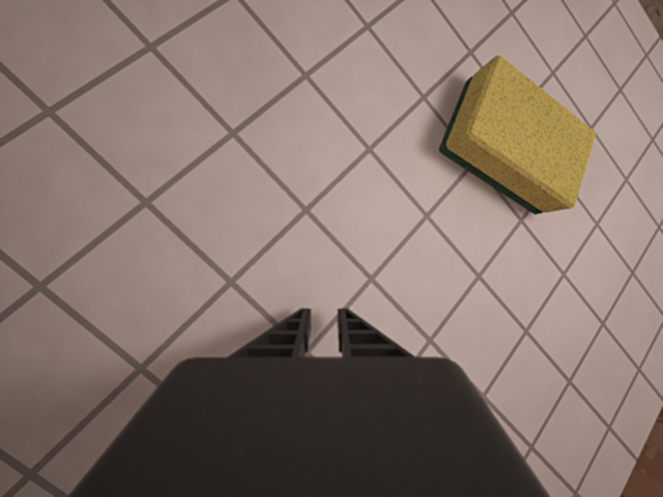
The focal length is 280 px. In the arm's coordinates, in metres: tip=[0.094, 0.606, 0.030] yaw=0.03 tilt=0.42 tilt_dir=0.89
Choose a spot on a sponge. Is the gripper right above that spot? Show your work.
Sponge: pixel (518, 139)
Going straight down, the gripper lands at: (319, 313)
Error right in the image ≈ 0.114 m
Error up in the image ≈ 0.101 m
Image right, in the arm's axes = (cos(yaw), sin(yaw)) = (cos(0.03), sin(0.03)) = (1.000, 0.030)
Image up, in the arm's axes = (-sin(yaw), cos(yaw)) = (-0.030, 1.000)
Move = error right · image right + error up · image up = 0.114 · (1.000, 0.030) + 0.101 · (-0.030, 1.000) = (0.111, 0.104) m
Target = tip + move = (0.094, 0.606) + (0.111, 0.104) = (0.205, 0.710) m
Length of the move = √(0.111² + 0.104²) = 0.152 m
Lined up (within 0.02 m)? 0.152 ≥ 0.02, so no
